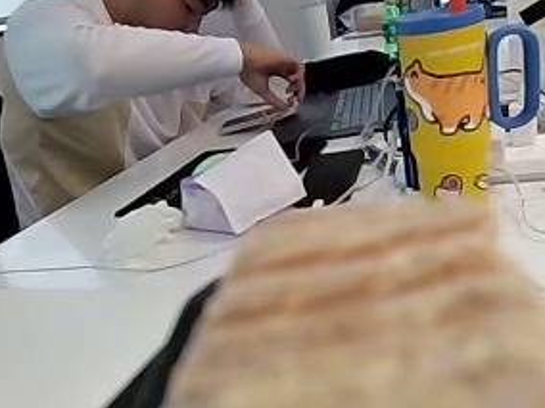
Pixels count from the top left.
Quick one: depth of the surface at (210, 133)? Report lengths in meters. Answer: It's about 1.172 meters away.
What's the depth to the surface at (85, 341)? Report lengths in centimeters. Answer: Roughly 54.1 centimeters from the viewpoint.
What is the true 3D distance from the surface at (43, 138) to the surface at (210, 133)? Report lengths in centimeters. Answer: Straight line: 29.1 centimeters.
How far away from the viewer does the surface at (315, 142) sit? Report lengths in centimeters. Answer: 95.9 centimeters, roughly.
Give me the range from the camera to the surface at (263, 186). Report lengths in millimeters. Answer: That's 711 millimeters.
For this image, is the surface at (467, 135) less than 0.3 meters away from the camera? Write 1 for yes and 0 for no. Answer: 0
